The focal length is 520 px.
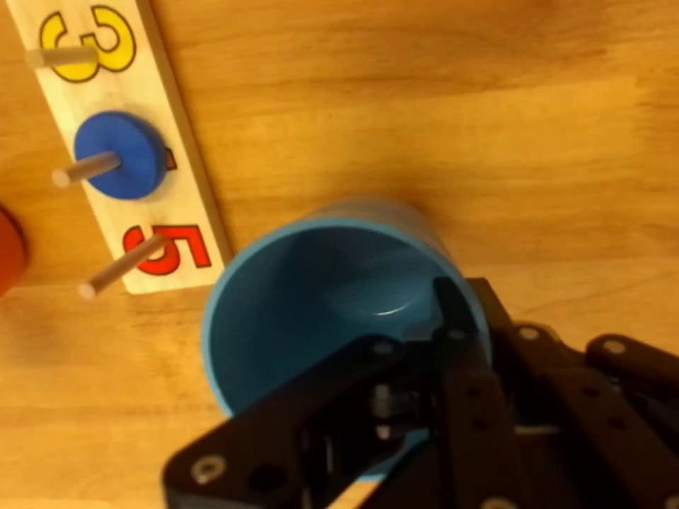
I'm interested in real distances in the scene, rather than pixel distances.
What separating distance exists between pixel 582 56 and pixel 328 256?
0.12 meters

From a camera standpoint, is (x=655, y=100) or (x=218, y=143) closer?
(x=655, y=100)

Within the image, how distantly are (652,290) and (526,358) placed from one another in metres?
0.14

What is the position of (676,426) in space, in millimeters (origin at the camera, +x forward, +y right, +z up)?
(106, 72, -37)

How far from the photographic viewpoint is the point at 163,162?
0.743 feet

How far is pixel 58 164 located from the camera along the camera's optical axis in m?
0.26

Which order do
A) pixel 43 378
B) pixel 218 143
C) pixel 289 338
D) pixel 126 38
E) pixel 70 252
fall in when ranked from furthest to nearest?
pixel 43 378
pixel 70 252
pixel 218 143
pixel 126 38
pixel 289 338

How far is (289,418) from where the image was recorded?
95mm

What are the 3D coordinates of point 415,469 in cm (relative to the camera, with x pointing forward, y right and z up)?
(8.6, 1.3, -3.6)

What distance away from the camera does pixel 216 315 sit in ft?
0.47

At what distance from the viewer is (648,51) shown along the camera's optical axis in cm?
18.7

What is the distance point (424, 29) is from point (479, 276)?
109 millimetres

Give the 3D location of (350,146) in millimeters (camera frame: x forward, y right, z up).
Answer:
(224, 5, 47)

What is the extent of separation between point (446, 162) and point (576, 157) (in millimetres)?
53

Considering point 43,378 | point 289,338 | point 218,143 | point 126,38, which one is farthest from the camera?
point 43,378

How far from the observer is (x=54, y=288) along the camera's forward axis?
0.29 meters

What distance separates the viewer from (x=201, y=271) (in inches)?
9.92

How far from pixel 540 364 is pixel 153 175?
0.576 feet

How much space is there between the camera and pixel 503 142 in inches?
8.29

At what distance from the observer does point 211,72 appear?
0.22 m

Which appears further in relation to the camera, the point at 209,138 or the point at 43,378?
the point at 43,378

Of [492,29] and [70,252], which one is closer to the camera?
[492,29]

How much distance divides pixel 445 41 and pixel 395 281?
0.10 meters
